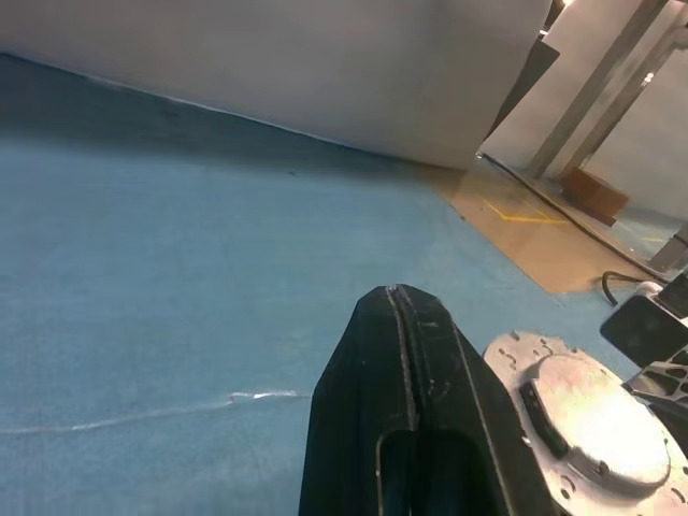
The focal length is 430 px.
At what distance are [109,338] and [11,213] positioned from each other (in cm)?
12.2

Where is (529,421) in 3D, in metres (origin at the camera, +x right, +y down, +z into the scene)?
(0.050, 0.044, 0.114)

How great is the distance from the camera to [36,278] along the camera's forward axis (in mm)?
232

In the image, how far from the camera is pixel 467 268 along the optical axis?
1.520 feet

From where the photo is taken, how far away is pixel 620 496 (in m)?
0.110

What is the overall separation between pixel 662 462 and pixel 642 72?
107.3 centimetres

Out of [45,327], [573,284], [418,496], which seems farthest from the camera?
[573,284]

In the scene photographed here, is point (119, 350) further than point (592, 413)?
Yes

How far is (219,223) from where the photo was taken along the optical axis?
1.135 ft

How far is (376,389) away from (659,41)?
115.8 cm

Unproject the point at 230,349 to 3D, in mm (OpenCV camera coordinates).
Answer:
(-66, 51, 243)

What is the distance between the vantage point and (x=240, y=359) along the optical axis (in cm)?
24.1

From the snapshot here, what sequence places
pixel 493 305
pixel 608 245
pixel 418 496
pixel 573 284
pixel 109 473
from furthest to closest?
pixel 608 245, pixel 573 284, pixel 493 305, pixel 109 473, pixel 418 496

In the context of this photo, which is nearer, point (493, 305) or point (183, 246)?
point (183, 246)

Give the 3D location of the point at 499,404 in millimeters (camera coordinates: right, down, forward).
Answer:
(24, 22, 65)

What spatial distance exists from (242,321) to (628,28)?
1.015 metres

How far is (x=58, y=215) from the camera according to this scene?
0.280m

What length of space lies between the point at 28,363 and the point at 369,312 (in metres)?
0.191

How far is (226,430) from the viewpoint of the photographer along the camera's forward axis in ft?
0.666

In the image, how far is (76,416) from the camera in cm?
18.2

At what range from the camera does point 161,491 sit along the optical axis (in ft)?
0.562

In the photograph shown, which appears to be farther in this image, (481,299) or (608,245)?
(608,245)

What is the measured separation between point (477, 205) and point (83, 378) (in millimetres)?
591
